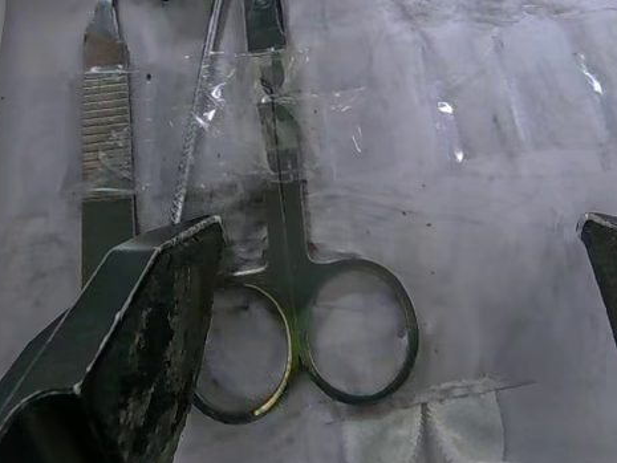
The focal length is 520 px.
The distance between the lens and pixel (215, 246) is 9.8 cm.
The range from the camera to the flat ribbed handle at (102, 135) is 11.7 cm.
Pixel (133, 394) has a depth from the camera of 6.5 cm.
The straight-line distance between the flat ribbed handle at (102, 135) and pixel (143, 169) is 1.3 cm.
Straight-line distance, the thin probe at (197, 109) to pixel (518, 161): 7.3 cm.
